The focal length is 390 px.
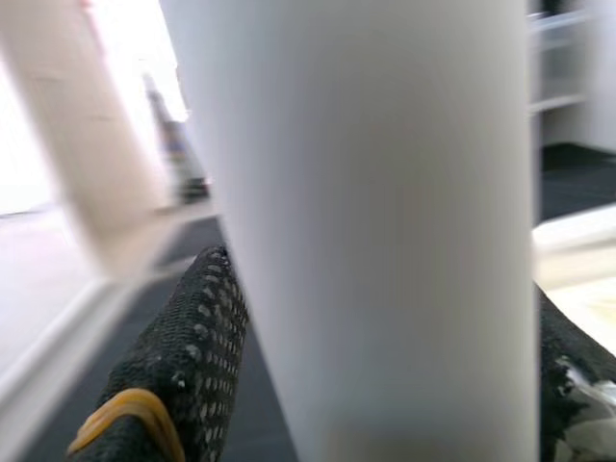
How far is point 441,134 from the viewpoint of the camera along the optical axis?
4.5cm

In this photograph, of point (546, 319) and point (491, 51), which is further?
point (546, 319)

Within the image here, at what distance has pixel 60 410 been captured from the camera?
1.207ft

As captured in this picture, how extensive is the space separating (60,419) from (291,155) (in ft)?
1.392

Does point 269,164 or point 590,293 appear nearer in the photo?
point 269,164

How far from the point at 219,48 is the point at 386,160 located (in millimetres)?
23

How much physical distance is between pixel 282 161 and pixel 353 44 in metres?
0.016

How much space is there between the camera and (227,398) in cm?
6.6

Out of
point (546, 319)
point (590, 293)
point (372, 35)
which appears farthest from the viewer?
point (590, 293)

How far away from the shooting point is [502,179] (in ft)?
0.158

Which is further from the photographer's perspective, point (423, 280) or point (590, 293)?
point (590, 293)

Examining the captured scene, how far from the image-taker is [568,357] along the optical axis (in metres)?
0.061

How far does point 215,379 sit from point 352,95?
0.048 metres

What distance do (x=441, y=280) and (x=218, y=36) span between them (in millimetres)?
42

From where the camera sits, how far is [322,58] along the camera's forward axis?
0.143ft

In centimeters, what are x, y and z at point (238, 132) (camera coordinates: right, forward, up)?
(-0.9, 5.0, 1.2)

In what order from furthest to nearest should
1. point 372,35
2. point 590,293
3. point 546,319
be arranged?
point 590,293 > point 546,319 > point 372,35

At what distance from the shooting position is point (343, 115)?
0.151ft

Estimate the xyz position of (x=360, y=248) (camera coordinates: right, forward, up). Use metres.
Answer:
(0.007, 0.053, -0.003)

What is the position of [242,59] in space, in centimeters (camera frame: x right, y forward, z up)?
(-0.8, 4.5, 2.0)

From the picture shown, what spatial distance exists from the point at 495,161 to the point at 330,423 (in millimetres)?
46

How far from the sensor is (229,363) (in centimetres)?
6.7

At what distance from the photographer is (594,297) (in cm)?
29.3
